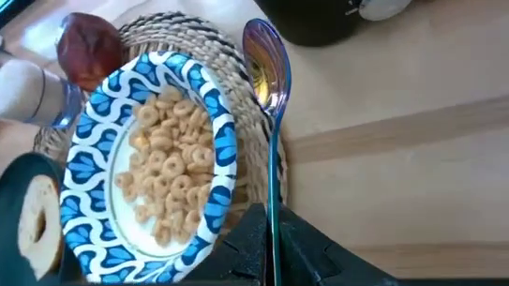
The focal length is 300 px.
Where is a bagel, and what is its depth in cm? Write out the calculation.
Position in the image: (40, 229)
Endpoints: (40, 175), (40, 278)
Size in the image = 278 - 175 = 103 px
Actual size ≈ 11.2 cm
Distance from the camera = focal length * actual size / size in the image = 300 * 11.2 / 103 = 32.6 cm
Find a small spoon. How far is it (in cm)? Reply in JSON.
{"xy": [267, 61], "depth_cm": 12.0}
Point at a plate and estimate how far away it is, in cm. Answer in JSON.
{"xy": [119, 253], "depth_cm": 24.3}
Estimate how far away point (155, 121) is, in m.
0.244
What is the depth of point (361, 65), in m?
0.187
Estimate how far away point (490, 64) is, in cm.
15.1
